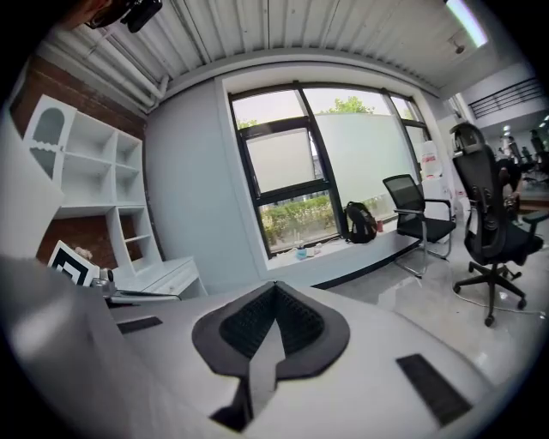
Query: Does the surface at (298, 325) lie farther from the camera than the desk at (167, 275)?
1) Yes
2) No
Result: 2)
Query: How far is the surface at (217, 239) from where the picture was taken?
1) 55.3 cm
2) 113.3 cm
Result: 2)
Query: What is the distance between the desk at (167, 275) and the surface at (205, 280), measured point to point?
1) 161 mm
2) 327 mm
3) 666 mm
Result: 3)
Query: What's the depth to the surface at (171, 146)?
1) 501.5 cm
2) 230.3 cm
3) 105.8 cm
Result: 3)
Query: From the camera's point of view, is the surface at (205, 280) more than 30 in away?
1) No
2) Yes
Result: 2)
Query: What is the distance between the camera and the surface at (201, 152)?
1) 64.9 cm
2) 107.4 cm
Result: 2)
